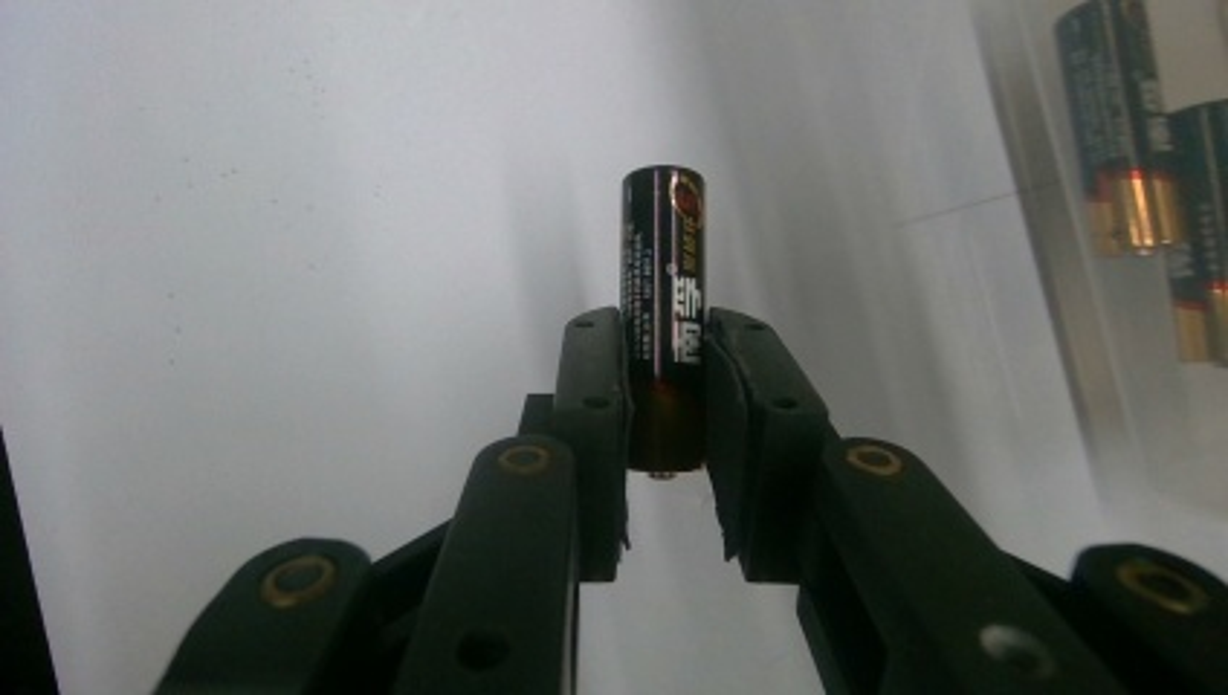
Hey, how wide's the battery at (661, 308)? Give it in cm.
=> 1.3 centimetres
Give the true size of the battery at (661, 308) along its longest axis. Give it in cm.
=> 4.9 centimetres
